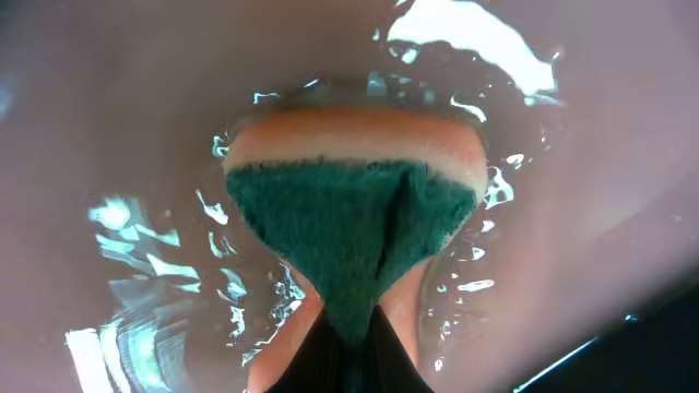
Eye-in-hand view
Give a pixel on the sponge, and its distance along the optical axis in cm.
(355,223), 7.4 cm

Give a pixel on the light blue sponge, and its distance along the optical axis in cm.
There isn't a light blue sponge in this view.

